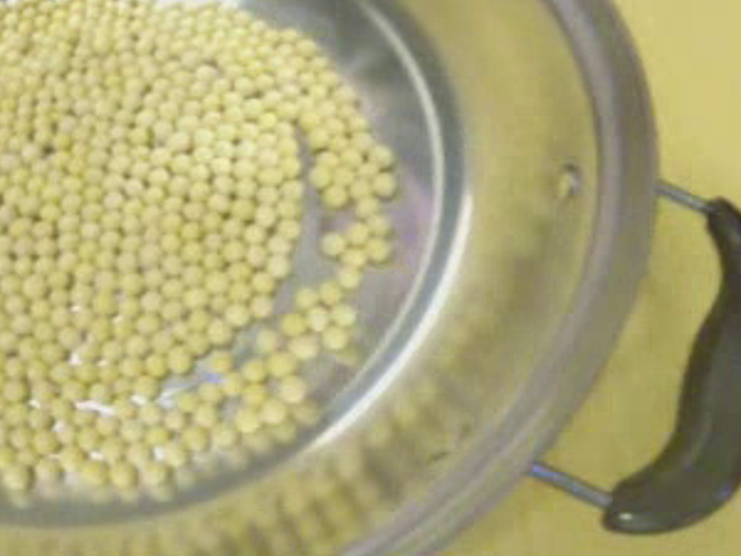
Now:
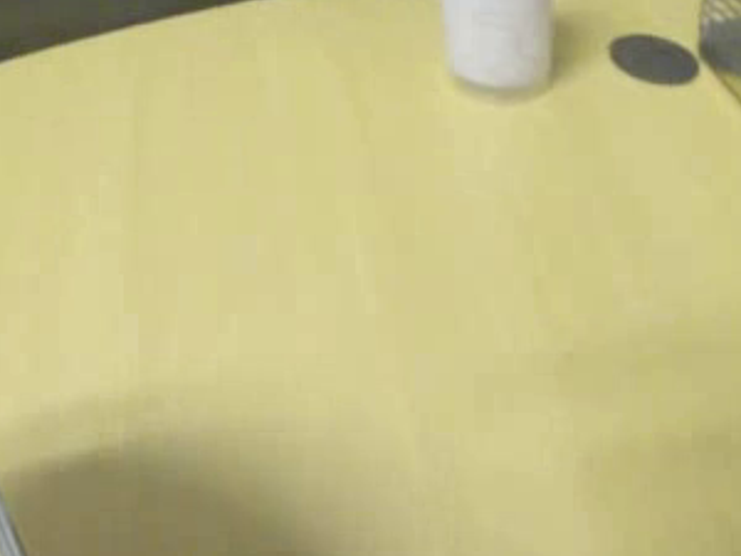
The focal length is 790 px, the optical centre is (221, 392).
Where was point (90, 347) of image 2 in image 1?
out of view
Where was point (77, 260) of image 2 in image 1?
out of view
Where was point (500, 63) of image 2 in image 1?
out of view
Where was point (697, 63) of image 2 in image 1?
out of view
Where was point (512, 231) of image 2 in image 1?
out of view
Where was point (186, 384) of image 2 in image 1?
out of view
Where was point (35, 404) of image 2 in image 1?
out of view
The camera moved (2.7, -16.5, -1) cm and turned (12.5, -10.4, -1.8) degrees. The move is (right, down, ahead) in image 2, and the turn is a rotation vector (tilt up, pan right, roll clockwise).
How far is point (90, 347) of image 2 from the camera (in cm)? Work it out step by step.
Same point in image 1: out of view, so can't triangulate
Estimated depth ≈ 37.1 cm
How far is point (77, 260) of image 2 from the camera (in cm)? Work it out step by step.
Same point in image 1: out of view, so can't triangulate
Estimated depth ≈ 40.4 cm
